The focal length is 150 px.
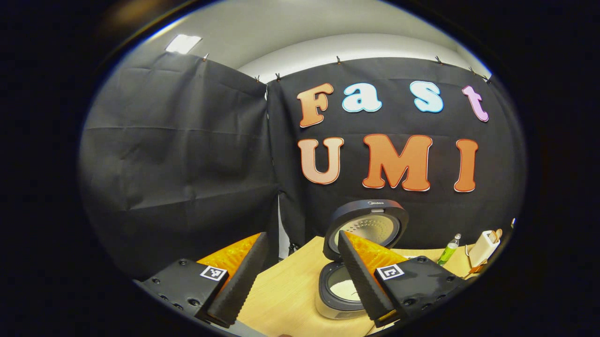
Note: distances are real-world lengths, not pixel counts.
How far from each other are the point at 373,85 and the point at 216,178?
1.068 metres

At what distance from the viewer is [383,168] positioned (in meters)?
0.674

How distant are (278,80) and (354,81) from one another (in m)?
0.630

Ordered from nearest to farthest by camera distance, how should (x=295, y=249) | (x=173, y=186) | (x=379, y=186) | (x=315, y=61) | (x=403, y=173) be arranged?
(x=173, y=186), (x=403, y=173), (x=379, y=186), (x=315, y=61), (x=295, y=249)

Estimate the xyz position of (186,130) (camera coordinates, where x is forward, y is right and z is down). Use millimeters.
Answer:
(575, -575, -233)

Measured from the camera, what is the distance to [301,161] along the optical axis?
96.8 centimetres

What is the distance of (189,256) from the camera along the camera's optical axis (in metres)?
0.508

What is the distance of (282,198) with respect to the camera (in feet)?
3.650

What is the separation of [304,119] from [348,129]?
30.7 centimetres

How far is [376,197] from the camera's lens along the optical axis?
2.320 feet

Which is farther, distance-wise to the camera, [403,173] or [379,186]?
[379,186]

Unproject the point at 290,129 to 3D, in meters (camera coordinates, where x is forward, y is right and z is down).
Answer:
(1.032, -0.068, -0.336)

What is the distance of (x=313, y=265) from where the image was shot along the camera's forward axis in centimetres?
56.4

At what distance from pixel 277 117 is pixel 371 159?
74.8cm

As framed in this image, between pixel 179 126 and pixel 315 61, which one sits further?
pixel 315 61

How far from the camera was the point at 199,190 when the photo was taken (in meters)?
0.636

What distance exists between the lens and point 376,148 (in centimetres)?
68.1

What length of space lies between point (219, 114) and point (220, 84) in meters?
0.256

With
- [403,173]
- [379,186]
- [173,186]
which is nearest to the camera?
[173,186]

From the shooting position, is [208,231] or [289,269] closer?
[289,269]

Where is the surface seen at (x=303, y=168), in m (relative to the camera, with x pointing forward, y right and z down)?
(0.965, 0.020, -0.015)

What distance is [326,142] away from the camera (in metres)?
0.845

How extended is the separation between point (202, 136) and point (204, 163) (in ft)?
0.540
